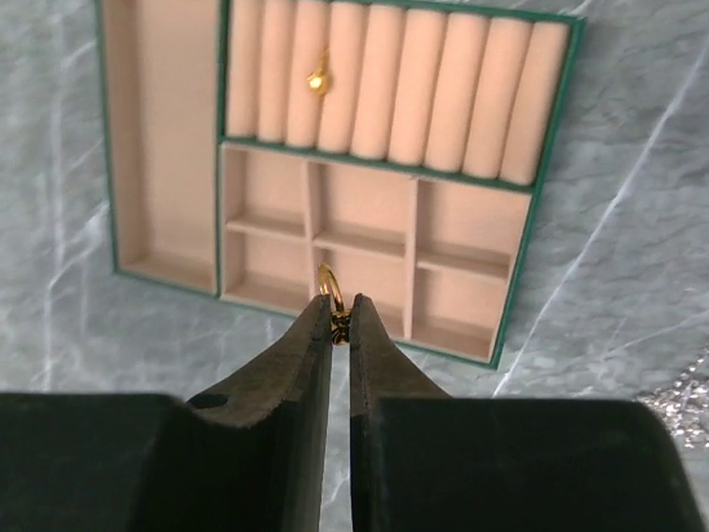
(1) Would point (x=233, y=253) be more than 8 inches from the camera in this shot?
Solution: Yes
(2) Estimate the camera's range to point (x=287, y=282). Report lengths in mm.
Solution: Around 279 millimeters.
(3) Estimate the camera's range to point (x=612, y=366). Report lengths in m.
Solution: Around 0.247 meters.
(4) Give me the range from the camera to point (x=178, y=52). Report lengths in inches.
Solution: 9.7 inches.
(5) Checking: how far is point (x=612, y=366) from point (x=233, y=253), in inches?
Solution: Best guess: 7.9 inches.
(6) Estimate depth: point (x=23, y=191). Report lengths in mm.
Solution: It's roughly 317 millimeters from the lens.
